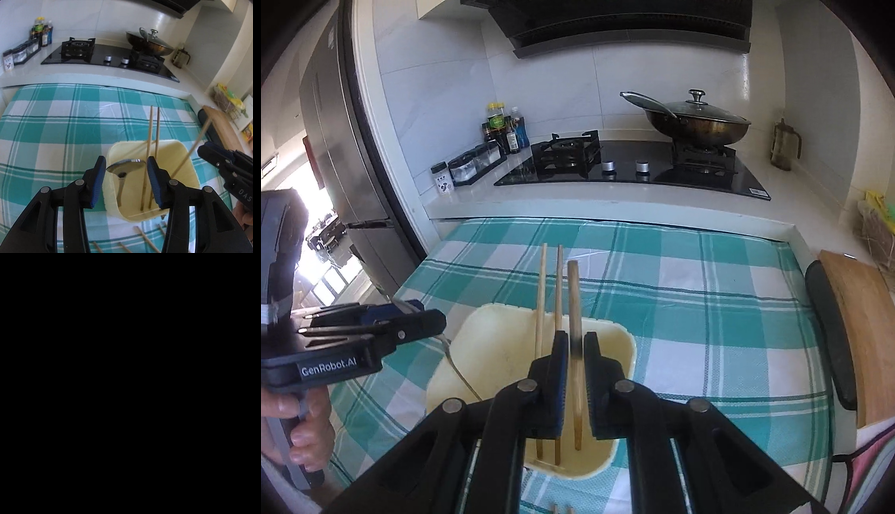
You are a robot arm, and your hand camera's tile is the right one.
> Of the lidded wok @ (697, 119) and the gas hob @ (630, 166), which one is farther from the camera? Return JSON.
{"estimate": "gas hob"}
> Please report the distance between the lens and the container @ (499, 336). Give it in m. A rough figure will do. Return JSON.
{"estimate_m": 0.24}
> Seen from the camera, which is farther off, the point at (613, 231) or the point at (655, 274)? Return JSON.
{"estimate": "point at (613, 231)"}
> Give me the depth of the point at (464, 265). Give it in m. A rough figure will do. Return JSON.
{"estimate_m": 0.50}
> How much distance separates the camera from the point at (688, 437)? Give it in m. A rough figure will do. Return JSON.
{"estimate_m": 0.06}
> What depth does the camera see the point at (530, 237) at? Give it in m. A rough figure will do. Return JSON.
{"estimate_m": 0.53}
> distance from camera to the point at (422, 392)? Give it in m. A rough figure will do. Return JSON.
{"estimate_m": 0.29}
